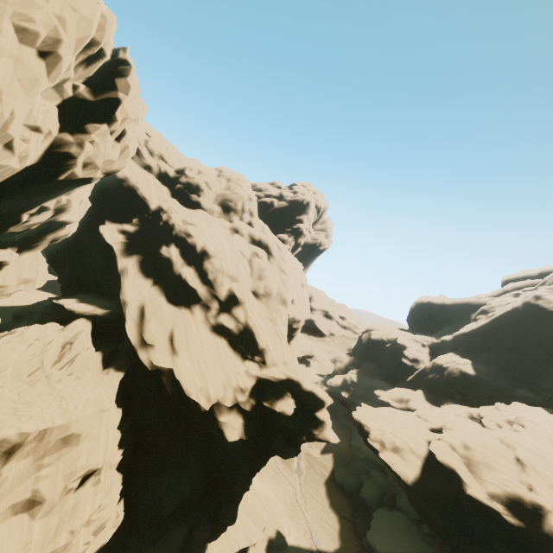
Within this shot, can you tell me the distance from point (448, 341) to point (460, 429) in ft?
104

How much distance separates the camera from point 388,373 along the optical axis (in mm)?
65812

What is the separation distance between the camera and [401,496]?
4019cm

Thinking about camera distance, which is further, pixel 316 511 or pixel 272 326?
pixel 316 511

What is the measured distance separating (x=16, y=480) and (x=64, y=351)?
8.42 meters

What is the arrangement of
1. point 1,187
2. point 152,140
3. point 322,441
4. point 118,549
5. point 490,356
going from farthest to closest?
point 490,356 → point 152,140 → point 322,441 → point 118,549 → point 1,187

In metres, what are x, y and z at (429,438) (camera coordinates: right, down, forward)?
(18.30, 19.34, 33.00)

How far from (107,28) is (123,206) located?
66.8ft

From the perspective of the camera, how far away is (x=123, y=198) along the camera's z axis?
1284 inches

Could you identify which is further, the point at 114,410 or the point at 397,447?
the point at 397,447

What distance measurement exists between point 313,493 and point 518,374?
41.6 meters

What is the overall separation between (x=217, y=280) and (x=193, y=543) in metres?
21.8

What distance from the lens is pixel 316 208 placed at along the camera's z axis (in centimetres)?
6278

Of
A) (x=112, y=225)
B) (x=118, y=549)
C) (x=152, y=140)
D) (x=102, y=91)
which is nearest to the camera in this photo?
(x=102, y=91)

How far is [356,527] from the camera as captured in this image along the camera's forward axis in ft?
124

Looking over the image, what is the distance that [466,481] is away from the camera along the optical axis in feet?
86.5

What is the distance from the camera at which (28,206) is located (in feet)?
56.0

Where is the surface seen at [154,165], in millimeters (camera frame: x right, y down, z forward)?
(-16651, -15121, 37656)

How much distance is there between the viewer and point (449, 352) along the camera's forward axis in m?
59.8

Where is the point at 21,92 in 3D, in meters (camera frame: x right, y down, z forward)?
(-10.89, -7.83, 11.80)

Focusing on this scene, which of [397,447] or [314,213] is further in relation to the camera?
[314,213]

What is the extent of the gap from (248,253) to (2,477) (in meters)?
26.4

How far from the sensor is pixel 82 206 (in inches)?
948
